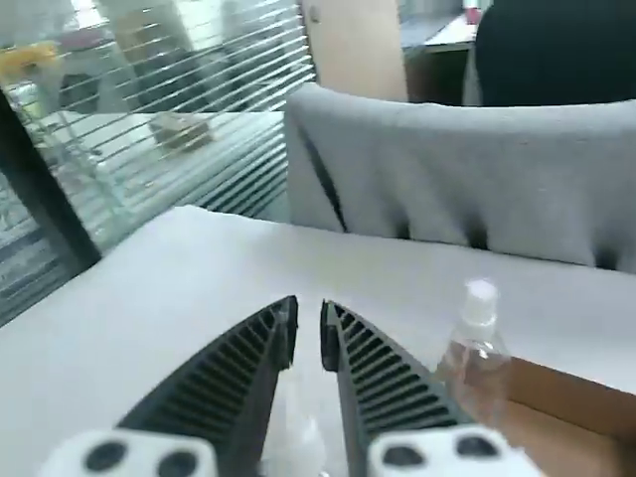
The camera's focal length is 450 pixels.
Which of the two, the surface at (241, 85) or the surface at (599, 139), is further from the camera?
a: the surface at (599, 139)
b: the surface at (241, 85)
b

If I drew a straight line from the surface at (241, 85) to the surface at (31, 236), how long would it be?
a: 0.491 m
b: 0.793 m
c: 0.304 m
a

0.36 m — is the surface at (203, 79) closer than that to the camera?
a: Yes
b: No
b

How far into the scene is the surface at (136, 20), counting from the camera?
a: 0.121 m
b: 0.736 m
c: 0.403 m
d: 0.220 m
b

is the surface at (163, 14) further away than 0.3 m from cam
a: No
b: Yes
b

